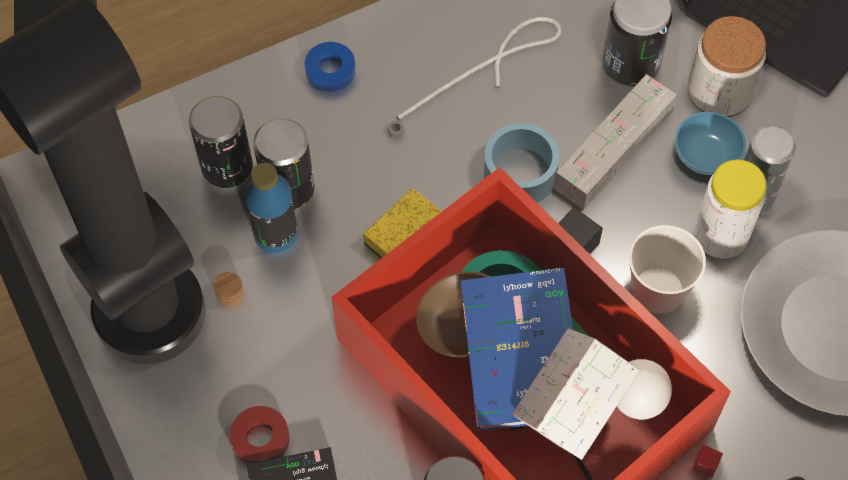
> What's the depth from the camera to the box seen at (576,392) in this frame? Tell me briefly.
I'd estimate 1.65 m.
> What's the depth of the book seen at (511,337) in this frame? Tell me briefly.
I'd estimate 1.76 m.
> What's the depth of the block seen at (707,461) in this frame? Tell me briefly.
I'd estimate 1.78 m.
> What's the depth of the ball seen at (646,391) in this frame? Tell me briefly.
I'd estimate 1.69 m.
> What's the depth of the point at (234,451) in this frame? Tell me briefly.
I'd estimate 1.80 m.
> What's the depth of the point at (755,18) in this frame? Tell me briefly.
I'd estimate 2.07 m.
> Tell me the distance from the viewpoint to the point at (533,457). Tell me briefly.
Close to 1.80 m.
